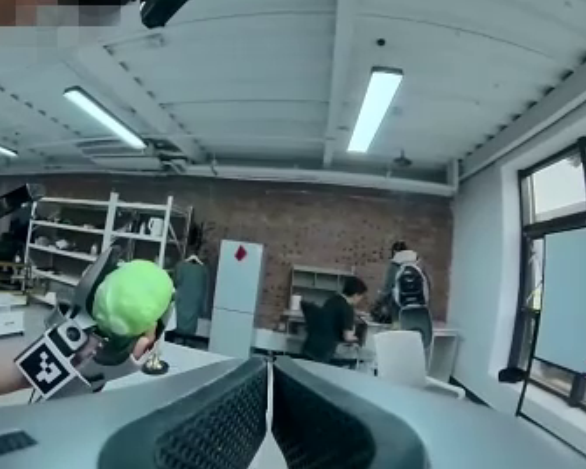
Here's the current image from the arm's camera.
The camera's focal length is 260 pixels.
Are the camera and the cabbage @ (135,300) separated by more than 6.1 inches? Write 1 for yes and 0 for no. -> 1
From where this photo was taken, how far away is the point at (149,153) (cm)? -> about 344.6 centimetres
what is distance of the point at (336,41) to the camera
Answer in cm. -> about 141.7 centimetres
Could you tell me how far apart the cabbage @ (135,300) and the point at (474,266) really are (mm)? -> about 3581 millimetres
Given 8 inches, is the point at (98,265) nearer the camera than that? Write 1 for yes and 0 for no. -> 0
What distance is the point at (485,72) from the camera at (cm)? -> about 162.7 centimetres
